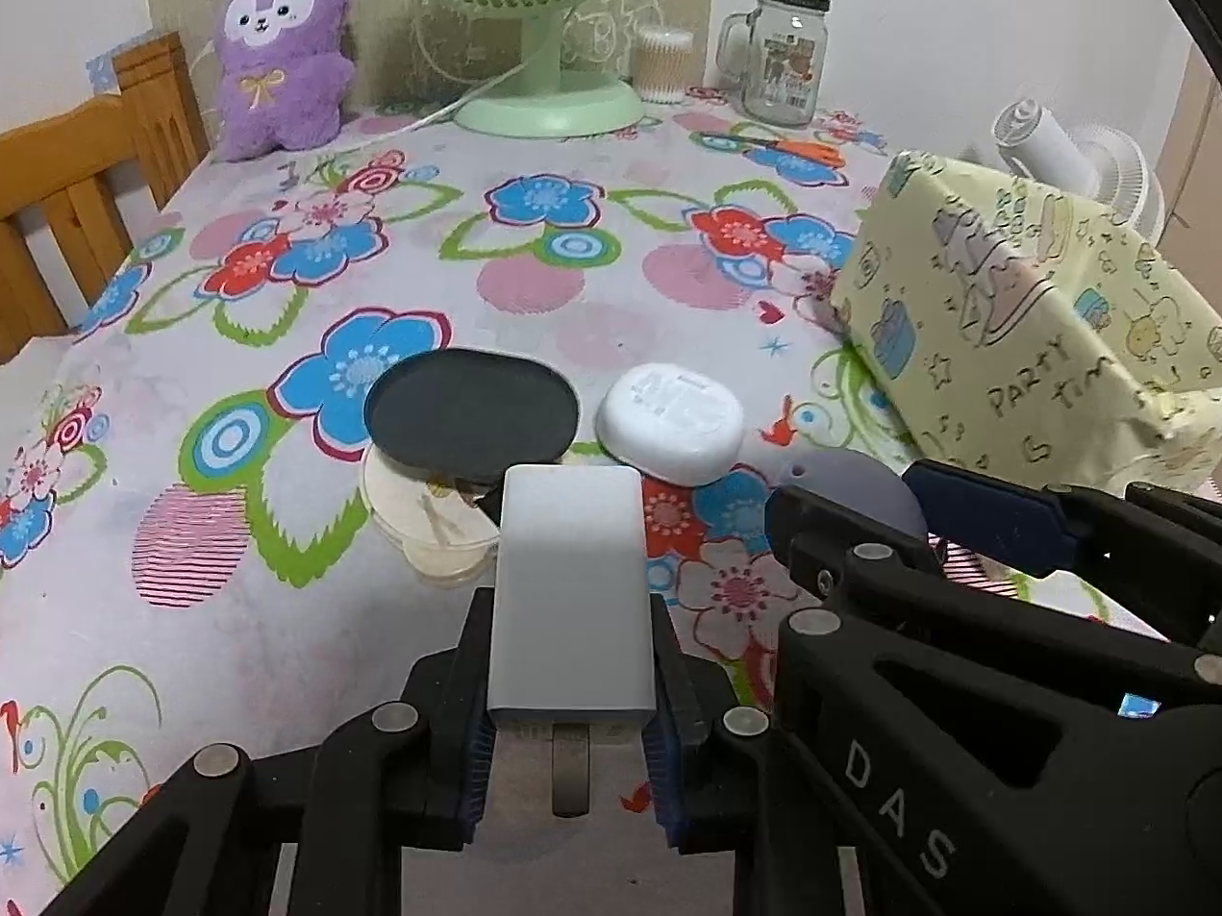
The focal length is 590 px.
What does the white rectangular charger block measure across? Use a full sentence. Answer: The real-world width of the white rectangular charger block is close to 24 mm.
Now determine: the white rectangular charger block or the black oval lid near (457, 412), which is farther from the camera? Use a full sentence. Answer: Between the white rectangular charger block and the black oval lid near (457, 412), the one lying at greater depth is the black oval lid.
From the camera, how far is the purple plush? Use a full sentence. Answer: Measured from the camera, the purple plush is 391 mm away.
